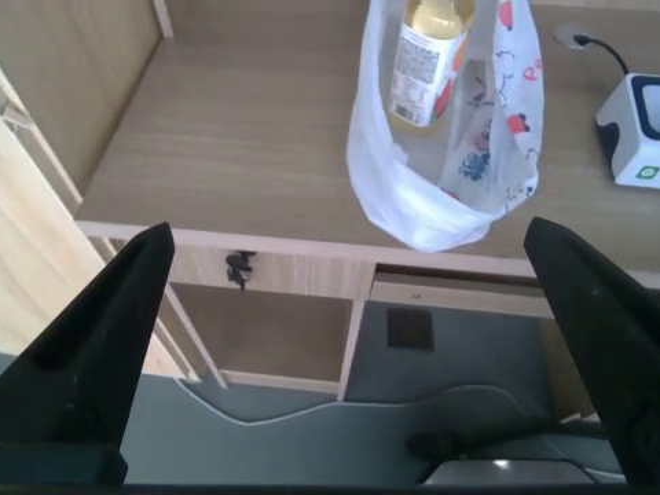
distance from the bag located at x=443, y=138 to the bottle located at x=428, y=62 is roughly 10 cm
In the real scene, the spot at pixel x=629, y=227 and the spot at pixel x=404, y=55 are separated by 30 cm, point to point.
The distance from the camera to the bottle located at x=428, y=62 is 48 cm.
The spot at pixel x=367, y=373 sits 113 cm from the camera.
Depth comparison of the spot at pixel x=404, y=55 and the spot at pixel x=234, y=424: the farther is the spot at pixel x=234, y=424.
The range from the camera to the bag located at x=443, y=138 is 56 cm.
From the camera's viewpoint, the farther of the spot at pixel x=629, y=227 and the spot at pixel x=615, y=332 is the spot at pixel x=629, y=227.
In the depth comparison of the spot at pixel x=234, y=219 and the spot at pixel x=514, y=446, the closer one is the spot at pixel x=234, y=219.
